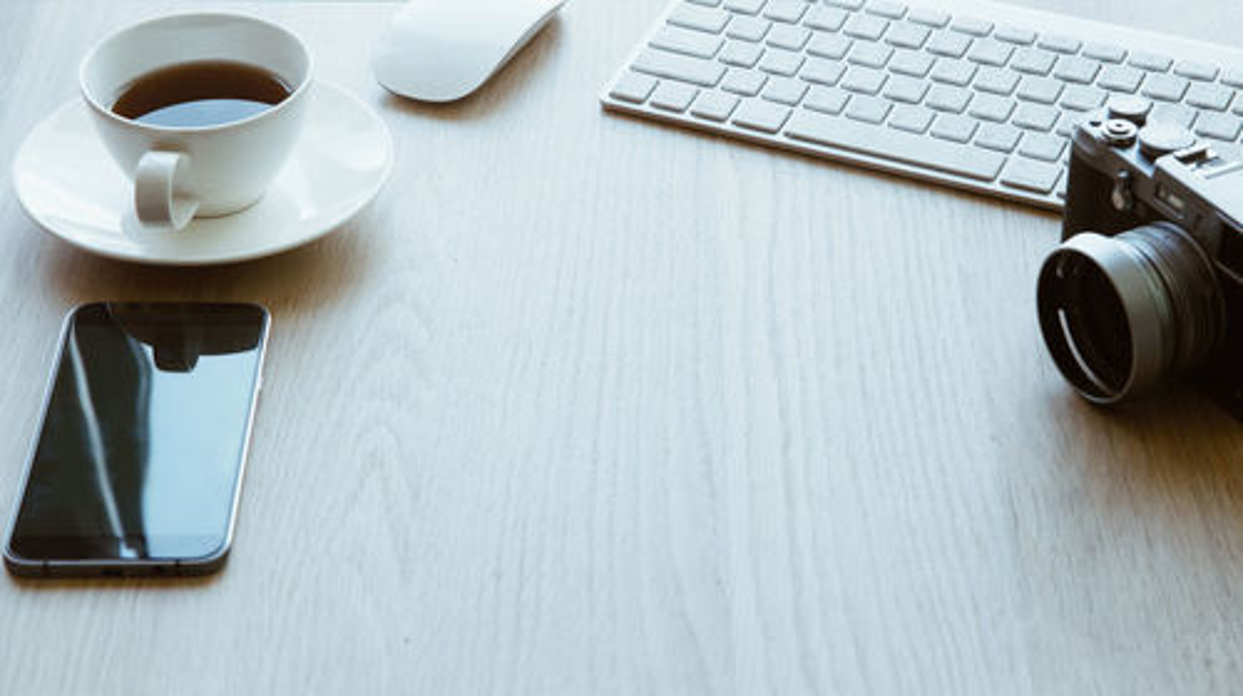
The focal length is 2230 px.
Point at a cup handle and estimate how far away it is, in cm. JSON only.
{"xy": [162, 190], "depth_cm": 78.8}
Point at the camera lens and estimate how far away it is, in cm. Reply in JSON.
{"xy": [1127, 309], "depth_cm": 74.5}
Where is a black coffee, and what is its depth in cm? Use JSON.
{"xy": [200, 95], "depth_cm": 84.4}
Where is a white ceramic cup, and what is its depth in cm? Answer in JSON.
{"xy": [197, 150], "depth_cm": 80.2}
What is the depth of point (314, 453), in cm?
76.6
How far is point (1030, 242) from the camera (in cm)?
84.6
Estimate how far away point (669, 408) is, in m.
0.783
